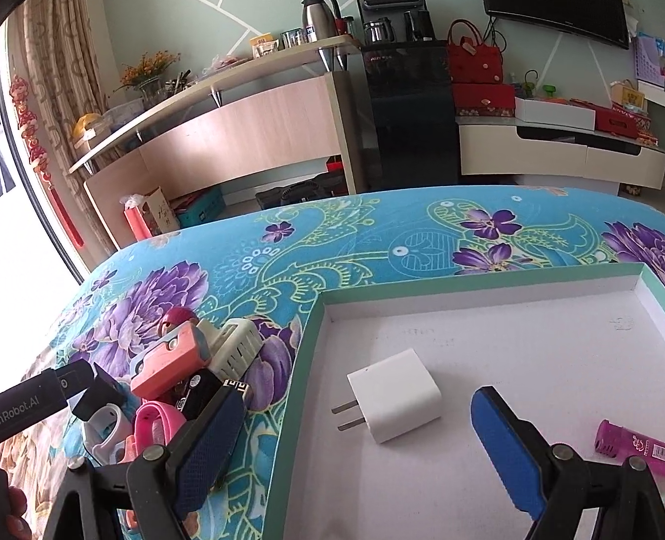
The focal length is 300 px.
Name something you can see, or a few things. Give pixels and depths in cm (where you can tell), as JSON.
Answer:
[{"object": "pink watch", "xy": [157, 423], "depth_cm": 17.3}, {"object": "white tray", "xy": [306, 362], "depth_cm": 18.7}, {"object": "white charger", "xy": [396, 394], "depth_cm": 14.6}, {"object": "magenta lighter", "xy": [642, 448]}]

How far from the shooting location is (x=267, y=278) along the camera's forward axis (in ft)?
0.997

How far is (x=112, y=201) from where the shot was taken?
1.226 meters

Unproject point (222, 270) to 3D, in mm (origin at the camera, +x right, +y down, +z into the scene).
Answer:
(-129, -1, 339)

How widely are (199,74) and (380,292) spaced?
5.659 feet

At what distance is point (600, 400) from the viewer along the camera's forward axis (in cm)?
11.9

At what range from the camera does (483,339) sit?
18.6 centimetres

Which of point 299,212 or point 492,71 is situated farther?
point 492,71

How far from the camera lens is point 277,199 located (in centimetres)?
129.3

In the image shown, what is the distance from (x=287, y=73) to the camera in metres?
1.324

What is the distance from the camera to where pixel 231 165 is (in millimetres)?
1463

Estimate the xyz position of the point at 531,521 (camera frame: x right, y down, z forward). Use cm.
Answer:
(9.7, 12.2, 8.5)

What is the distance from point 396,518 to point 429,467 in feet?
0.110

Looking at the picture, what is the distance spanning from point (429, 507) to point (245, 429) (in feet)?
0.426

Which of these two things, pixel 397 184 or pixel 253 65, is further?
pixel 397 184

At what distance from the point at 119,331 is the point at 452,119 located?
122.5cm

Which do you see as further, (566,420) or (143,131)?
(143,131)

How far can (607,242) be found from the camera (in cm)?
22.3
